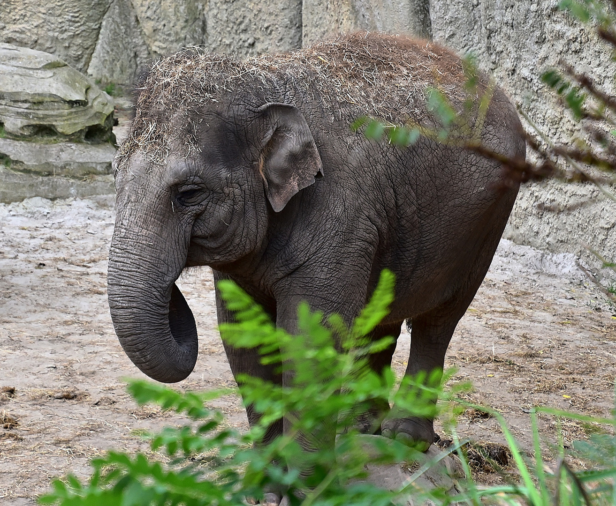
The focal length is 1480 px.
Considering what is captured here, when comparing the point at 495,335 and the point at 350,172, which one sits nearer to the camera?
the point at 350,172

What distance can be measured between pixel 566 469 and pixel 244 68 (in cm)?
438

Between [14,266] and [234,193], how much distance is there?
29.8 ft

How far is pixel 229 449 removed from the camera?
6.09ft

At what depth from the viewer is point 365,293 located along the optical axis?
658 centimetres

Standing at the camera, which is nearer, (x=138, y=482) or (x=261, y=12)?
(x=138, y=482)

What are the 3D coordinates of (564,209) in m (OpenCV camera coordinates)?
(0.40, -0.07, 2.33)

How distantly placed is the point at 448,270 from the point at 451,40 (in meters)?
10.2

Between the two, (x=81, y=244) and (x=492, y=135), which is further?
(x=81, y=244)

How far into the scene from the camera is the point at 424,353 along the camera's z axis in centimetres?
816

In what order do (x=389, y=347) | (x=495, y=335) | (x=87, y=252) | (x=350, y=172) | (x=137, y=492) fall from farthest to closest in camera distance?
(x=87, y=252)
(x=495, y=335)
(x=389, y=347)
(x=350, y=172)
(x=137, y=492)

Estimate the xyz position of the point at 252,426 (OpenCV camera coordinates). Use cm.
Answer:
(-26, 80, 684)

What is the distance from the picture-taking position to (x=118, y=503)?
1492 mm

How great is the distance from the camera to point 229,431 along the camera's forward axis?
190 centimetres

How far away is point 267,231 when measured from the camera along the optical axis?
632 centimetres

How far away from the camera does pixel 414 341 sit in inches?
326

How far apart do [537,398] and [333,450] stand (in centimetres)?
826

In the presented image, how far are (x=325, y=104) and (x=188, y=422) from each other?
3.10 meters

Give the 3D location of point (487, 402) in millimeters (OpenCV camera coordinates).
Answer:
(1183, 986, 9758)

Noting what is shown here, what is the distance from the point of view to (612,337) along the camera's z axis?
1248cm

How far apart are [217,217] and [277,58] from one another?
1100 millimetres

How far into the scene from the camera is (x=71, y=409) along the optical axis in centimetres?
921

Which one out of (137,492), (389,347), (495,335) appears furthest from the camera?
(495,335)
